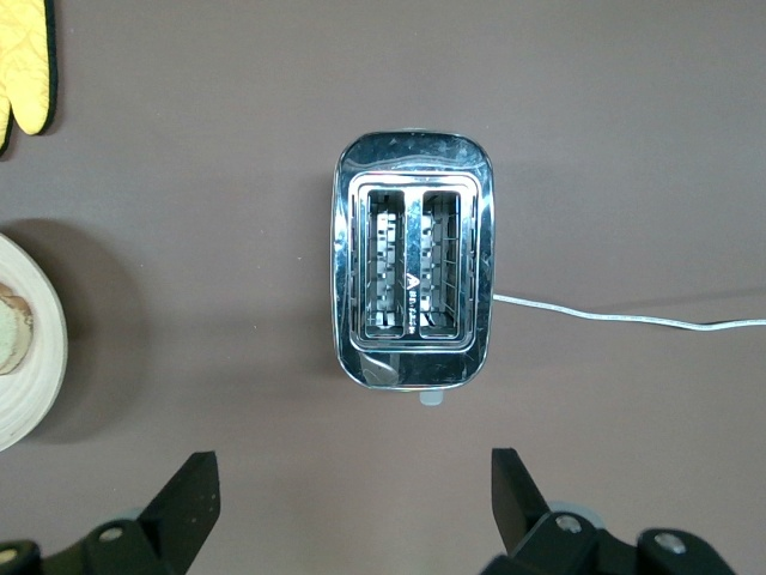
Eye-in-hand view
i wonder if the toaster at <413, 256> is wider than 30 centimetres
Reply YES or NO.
NO.

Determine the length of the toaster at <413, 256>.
24.4 centimetres.

